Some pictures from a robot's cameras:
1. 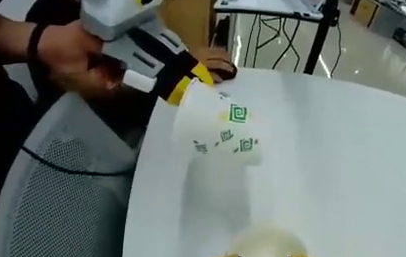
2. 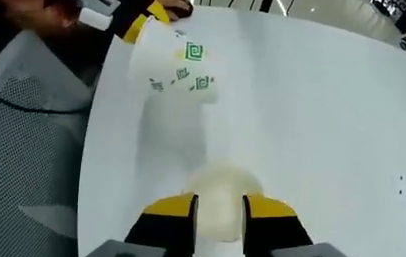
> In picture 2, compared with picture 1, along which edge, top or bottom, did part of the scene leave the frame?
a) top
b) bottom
a
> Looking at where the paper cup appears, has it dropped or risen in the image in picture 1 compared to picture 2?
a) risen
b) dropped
b
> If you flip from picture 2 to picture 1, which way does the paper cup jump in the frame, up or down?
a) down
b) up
a
